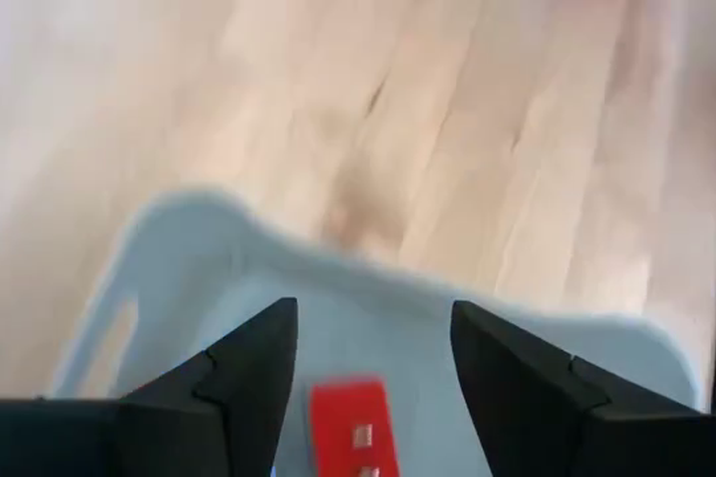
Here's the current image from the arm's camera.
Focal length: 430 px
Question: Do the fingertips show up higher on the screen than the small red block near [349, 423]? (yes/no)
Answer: yes

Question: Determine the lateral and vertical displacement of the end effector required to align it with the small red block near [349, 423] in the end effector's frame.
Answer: left: 0.004 m, down: 0.057 m

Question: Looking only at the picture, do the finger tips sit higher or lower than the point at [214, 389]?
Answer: higher

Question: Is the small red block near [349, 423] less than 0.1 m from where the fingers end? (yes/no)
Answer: yes

